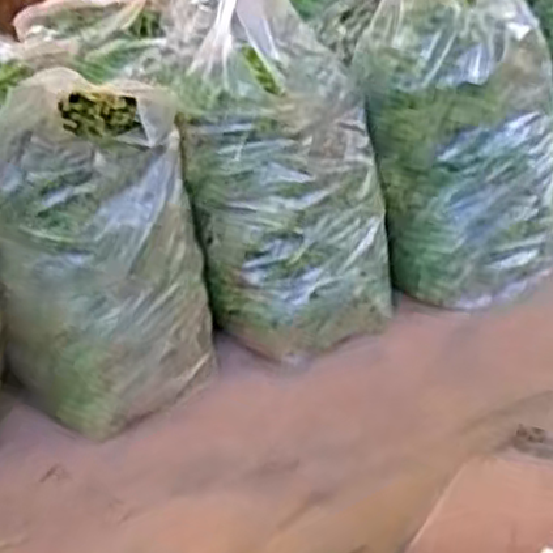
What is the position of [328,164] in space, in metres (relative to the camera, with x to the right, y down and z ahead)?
(0.081, -0.175, 1.525)

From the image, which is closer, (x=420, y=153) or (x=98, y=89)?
(x=98, y=89)

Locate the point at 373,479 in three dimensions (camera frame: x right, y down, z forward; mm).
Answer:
(131, 274, 1332)

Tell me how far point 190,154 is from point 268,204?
5.54 inches

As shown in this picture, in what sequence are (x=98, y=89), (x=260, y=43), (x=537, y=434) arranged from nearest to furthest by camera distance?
(x=537, y=434)
(x=98, y=89)
(x=260, y=43)

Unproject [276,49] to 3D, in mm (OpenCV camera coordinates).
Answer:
(0, -342, 1474)

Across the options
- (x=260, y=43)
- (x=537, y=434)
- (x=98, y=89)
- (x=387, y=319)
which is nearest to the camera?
(x=537, y=434)

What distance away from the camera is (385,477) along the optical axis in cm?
132.6

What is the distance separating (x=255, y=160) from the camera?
58.19 inches

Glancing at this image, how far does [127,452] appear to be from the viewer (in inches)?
57.13

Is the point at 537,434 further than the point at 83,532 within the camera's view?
No

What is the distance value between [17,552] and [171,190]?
1.754 feet

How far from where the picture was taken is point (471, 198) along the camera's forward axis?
1620mm

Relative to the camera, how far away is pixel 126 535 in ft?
4.266

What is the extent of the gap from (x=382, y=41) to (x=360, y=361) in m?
0.511

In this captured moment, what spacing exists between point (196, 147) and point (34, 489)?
21.38 inches

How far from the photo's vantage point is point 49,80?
49.40 inches

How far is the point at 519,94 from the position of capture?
5.219ft

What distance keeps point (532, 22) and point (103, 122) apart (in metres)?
0.740

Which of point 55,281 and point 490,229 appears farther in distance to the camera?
point 490,229

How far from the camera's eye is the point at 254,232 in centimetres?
150.9

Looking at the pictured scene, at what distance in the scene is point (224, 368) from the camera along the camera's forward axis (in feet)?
5.176

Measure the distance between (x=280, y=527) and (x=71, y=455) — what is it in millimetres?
360
